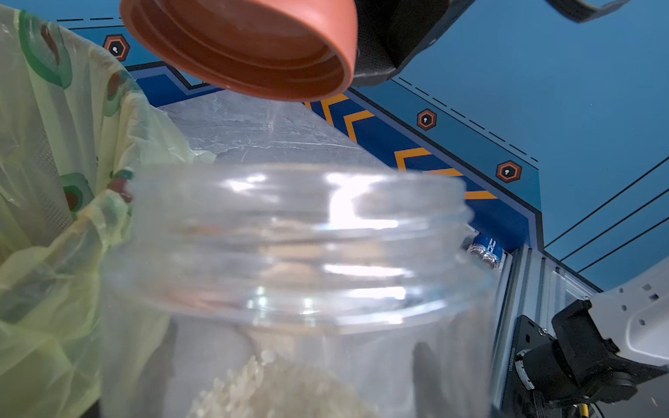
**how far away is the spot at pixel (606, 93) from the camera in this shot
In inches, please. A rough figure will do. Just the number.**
22

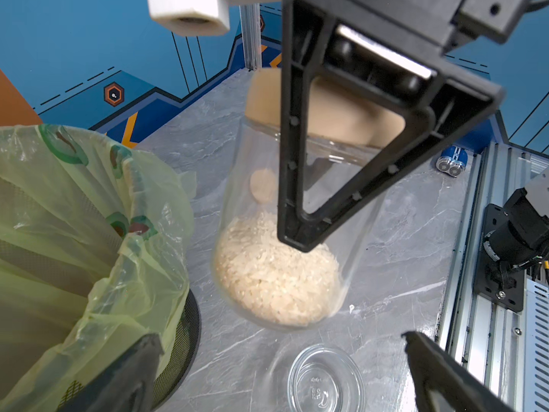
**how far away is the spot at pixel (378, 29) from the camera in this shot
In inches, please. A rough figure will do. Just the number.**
3

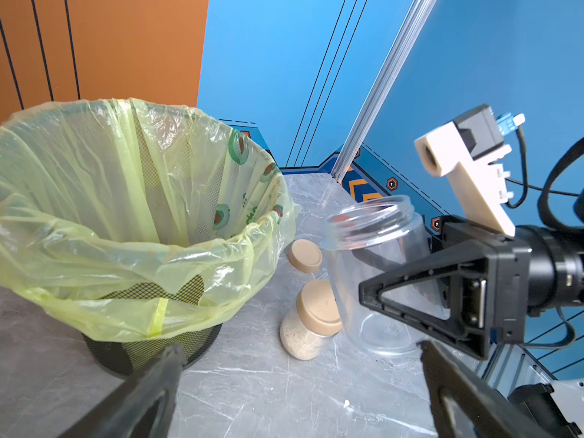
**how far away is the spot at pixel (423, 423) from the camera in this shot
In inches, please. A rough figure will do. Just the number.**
17

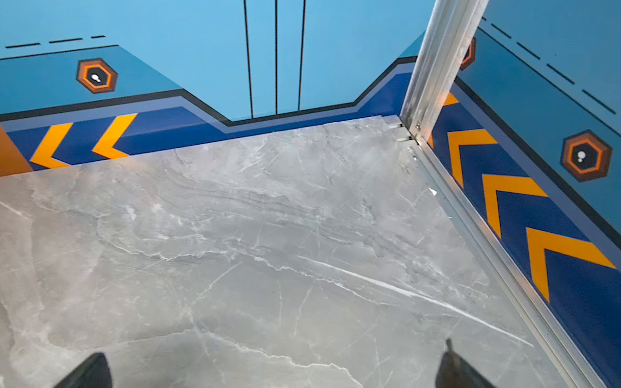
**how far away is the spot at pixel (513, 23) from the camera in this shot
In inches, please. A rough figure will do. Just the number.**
15

